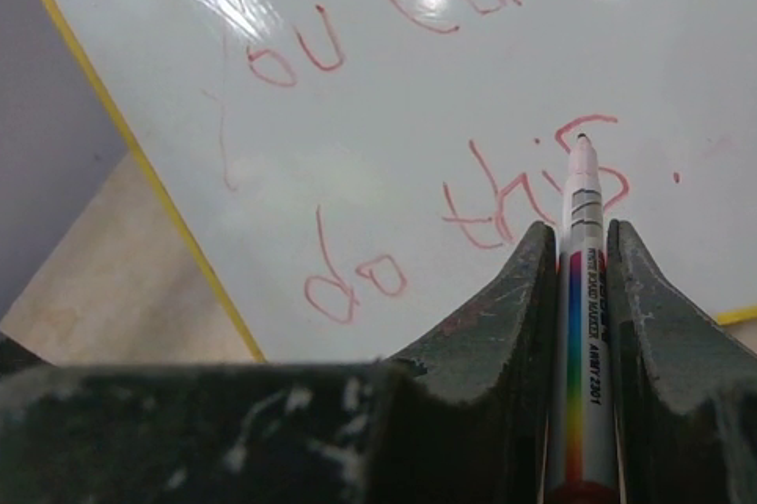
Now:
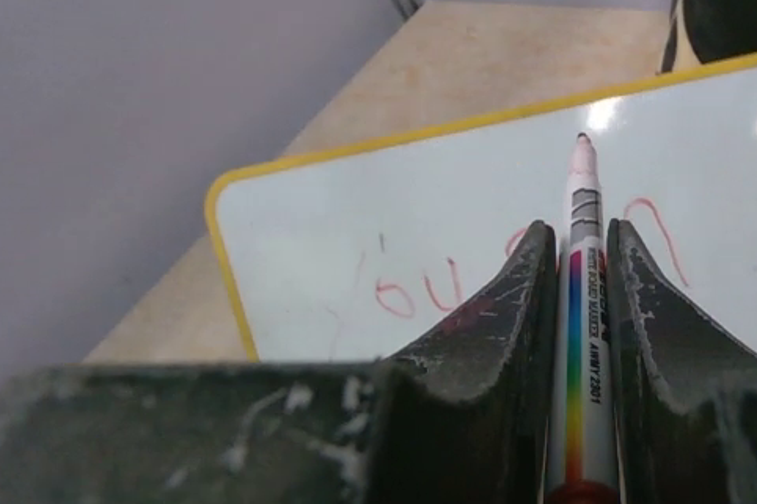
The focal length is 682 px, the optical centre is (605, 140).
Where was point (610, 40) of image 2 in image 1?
out of view
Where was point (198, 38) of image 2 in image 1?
out of view
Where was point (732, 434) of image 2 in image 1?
on the gripper
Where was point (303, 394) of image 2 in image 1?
on the gripper
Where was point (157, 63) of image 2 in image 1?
out of view
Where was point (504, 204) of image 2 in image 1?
out of view
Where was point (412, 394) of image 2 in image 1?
on the gripper
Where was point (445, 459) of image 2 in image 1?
on the gripper
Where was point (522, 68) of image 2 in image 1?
out of view
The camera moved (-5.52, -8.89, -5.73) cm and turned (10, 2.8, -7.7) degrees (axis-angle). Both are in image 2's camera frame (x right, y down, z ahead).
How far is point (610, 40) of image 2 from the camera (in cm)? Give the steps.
In image 1: out of view, so can't triangulate
Depth ≈ 80.9 cm
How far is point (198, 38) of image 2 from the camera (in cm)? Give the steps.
In image 1: out of view, so can't triangulate
Depth ≈ 78.3 cm
